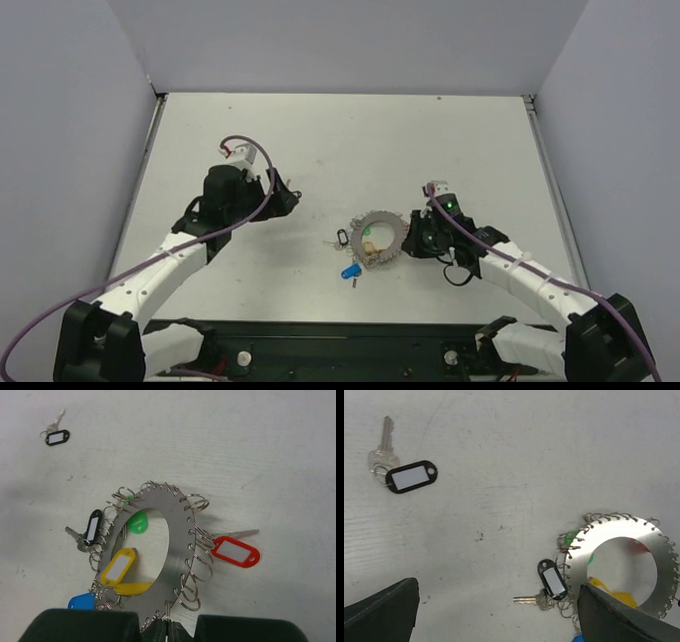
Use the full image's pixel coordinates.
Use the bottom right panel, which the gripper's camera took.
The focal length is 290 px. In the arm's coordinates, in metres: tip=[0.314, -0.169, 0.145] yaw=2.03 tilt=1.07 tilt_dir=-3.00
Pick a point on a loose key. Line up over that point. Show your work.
Loose key: at (383, 442)
Spot straight below the gripper: (430, 584)
Gap right in the image ≈ -0.047 m
Gap up in the image ≈ 0.122 m
Image right, in the arm's axes = (cos(yaw), sin(yaw)) = (cos(2.03), sin(2.03)) = (-0.443, 0.896)
Image up, in the arm's axes = (-sin(yaw), cos(yaw)) = (-0.896, -0.443)
Move = gap right · image right + gap up · image up = -0.047 · (-0.443, 0.896) + 0.122 · (-0.896, -0.443) = (-0.088, -0.096) m
Goal = tip + move = (0.314, -0.169) + (-0.088, -0.096) = (0.226, -0.265) m
Length of the move = √((-0.088)² + (-0.096)²) = 0.130 m
Lined up already (within 0.02 m)? 0.130 ≥ 0.02, so no
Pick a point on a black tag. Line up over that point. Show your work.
Black tag: at (411, 476)
Spot straight below the gripper: (430, 584)
Gap right in the image ≈ -0.022 m
Gap up in the image ≈ 0.096 m
Image right, in the arm's axes = (cos(yaw), sin(yaw)) = (cos(2.03), sin(2.03)) = (-0.443, 0.896)
Image up, in the arm's axes = (-sin(yaw), cos(yaw)) = (-0.896, -0.443)
Move = gap right · image right + gap up · image up = -0.022 · (-0.443, 0.896) + 0.096 · (-0.896, -0.443) = (-0.076, -0.062) m
Goal = tip + move = (0.314, -0.169) + (-0.076, -0.062) = (0.238, -0.231) m
Length of the move = √((-0.076)² + (-0.062)²) = 0.098 m
Lined up already (within 0.02 m)? 0.098 ≥ 0.02, so no
